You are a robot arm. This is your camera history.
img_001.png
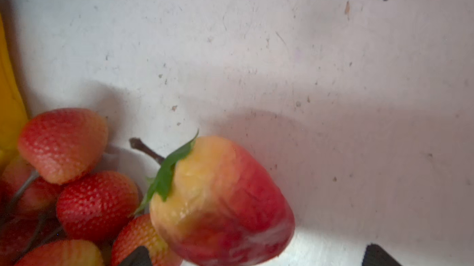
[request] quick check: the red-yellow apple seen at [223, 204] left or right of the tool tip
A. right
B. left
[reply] B
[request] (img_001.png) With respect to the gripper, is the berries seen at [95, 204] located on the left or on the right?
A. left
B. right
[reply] A
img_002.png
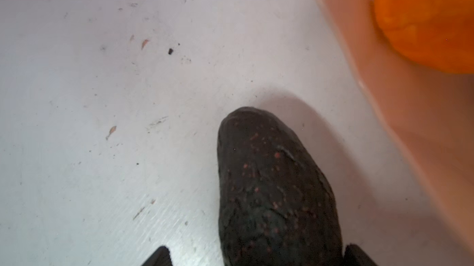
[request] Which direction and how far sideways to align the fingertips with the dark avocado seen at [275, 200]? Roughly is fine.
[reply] 9 mm to the right
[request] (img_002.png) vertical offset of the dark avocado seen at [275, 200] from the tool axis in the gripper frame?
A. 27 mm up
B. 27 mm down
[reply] A
